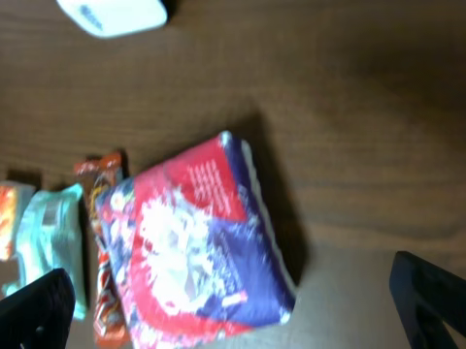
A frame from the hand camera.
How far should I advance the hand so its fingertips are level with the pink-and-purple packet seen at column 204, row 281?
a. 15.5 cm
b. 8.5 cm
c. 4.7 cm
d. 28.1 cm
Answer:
b. 8.5 cm
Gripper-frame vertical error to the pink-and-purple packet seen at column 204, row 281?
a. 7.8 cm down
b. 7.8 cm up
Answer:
a. 7.8 cm down
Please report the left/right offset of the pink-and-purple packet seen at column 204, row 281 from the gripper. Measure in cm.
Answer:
1.2 cm to the left
